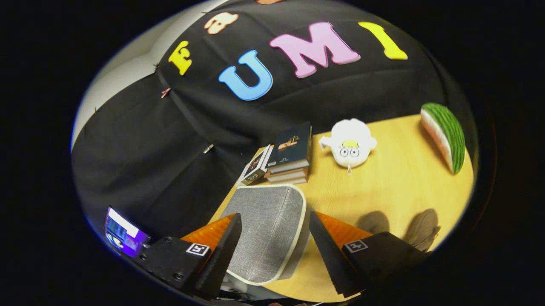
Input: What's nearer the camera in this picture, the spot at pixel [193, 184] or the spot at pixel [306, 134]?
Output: The spot at pixel [306, 134] is nearer the lens.
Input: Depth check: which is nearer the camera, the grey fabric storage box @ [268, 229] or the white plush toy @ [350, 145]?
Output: The closer one is the grey fabric storage box.
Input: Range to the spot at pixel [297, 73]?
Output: Looks like 580 millimeters.
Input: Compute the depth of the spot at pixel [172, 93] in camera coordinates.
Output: Somewhere near 860 millimeters.
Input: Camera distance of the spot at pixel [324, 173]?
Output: 490 millimeters or so.
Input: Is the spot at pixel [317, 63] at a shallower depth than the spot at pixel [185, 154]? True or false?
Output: true
